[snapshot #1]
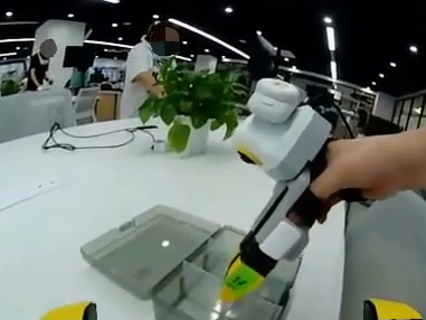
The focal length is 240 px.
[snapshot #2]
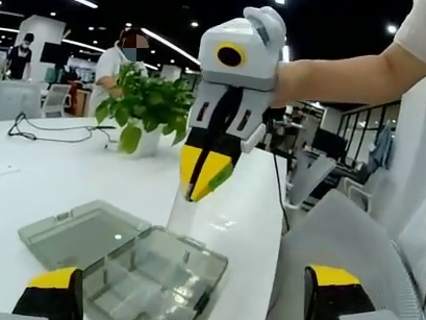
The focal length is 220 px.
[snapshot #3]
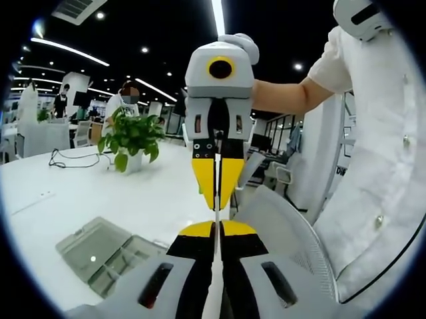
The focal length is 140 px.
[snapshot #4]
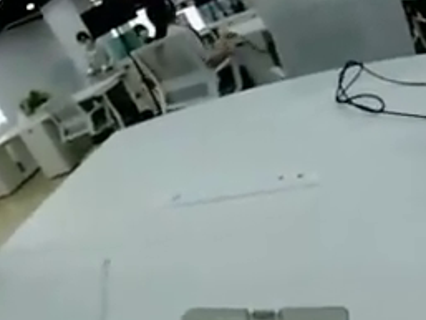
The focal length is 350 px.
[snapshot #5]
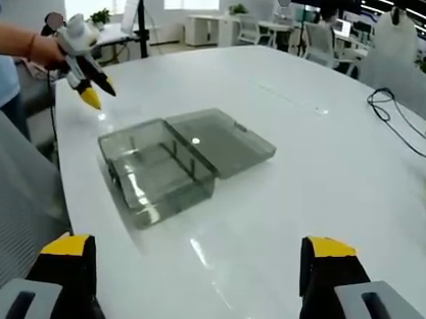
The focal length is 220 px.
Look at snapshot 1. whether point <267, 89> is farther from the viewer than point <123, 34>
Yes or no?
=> no
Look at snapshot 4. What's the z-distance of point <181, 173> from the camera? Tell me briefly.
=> I'd estimate 71.7 cm.
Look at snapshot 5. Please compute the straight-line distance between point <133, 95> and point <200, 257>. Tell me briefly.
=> Roughly 46.6 cm.
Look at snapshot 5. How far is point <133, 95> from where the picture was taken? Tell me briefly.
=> 53.4 cm, roughly.
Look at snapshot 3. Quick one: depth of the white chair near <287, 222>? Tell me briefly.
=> Its depth is about 23.2 cm.
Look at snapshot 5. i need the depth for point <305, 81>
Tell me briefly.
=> It's 70.8 cm away.
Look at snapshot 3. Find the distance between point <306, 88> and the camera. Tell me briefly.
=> Depth: 27.5 cm.
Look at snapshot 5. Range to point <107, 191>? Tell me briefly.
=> Roughly 28.1 cm from the viewpoint.
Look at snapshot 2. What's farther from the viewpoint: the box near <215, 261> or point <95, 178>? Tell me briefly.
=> Point <95, 178>.
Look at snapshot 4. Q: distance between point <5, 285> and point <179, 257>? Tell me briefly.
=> Estimated: 37.3 cm.
